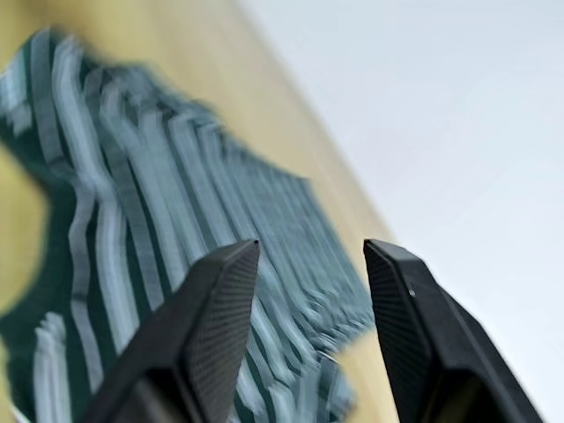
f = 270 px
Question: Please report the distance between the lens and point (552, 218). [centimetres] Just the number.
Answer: 53.0

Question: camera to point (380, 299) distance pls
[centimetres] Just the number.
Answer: 8.1

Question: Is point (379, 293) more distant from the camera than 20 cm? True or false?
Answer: false

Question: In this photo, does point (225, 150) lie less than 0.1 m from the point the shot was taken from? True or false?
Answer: false

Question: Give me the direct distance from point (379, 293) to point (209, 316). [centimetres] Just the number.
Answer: 5.0

